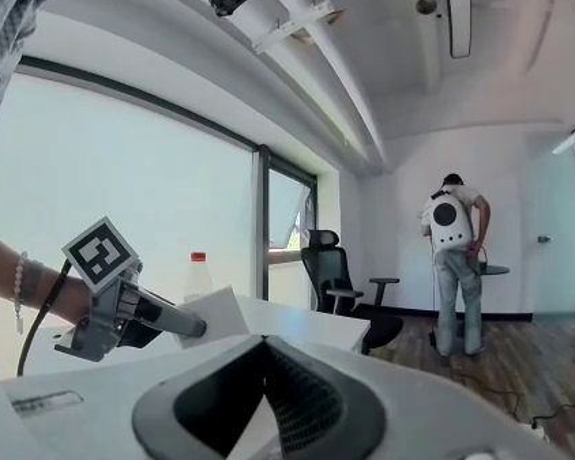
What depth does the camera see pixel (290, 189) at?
Roughly 2.187 m.

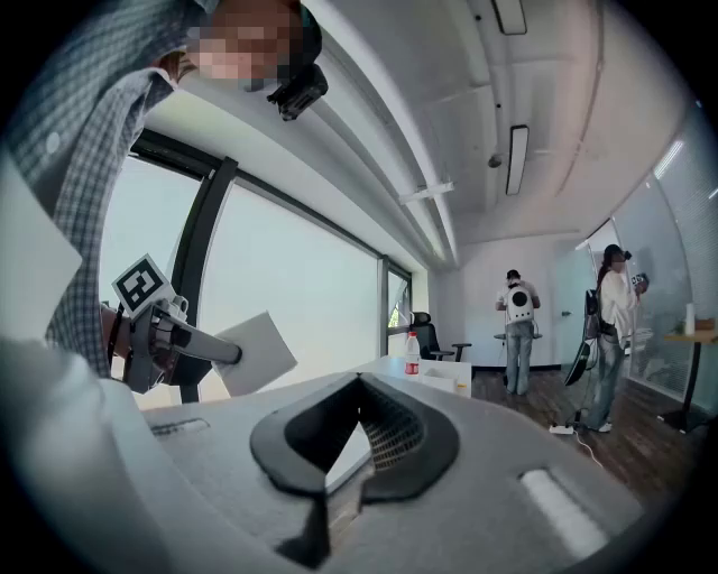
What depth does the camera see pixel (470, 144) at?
Roughly 1.682 m.

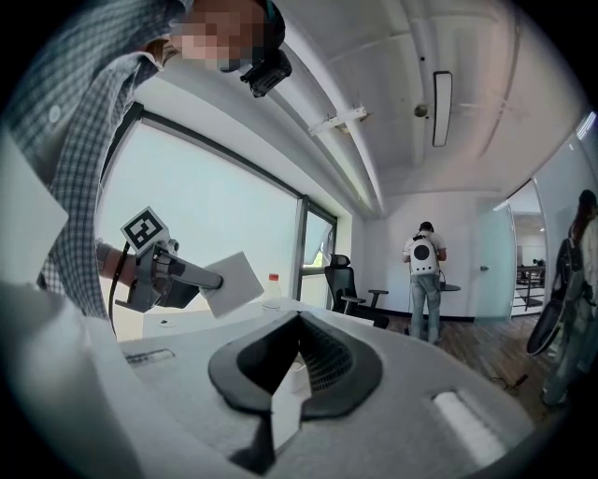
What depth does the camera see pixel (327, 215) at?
Roughly 2.063 m.

